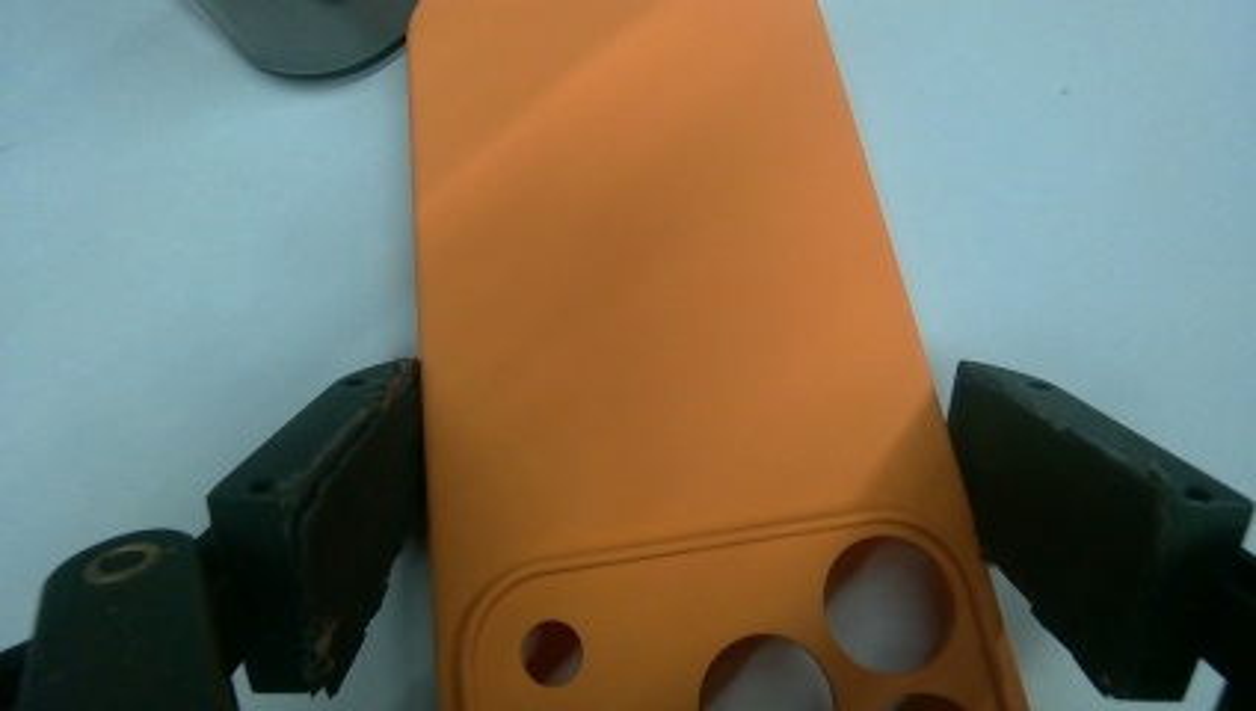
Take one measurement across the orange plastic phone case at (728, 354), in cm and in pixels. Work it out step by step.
Actual span ≈ 6.7 cm
Edge pixels: (424, 366), (918, 348)
Apparent span = sqrt((918 - 424)^2 + (366 - 348)^2) = 494 px
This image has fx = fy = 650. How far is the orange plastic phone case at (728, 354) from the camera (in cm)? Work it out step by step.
Depth = focal length * actual span / apparent span = 650 * 6.7 / 494 = 8.8 cm
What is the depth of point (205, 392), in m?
0.109
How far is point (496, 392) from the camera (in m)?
0.085
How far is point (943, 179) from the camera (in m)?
0.120
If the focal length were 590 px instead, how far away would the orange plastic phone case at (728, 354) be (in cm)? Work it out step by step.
Depth = focal length * actual span / apparent span = 590 * 6.7 / 494 = 8.0 cm
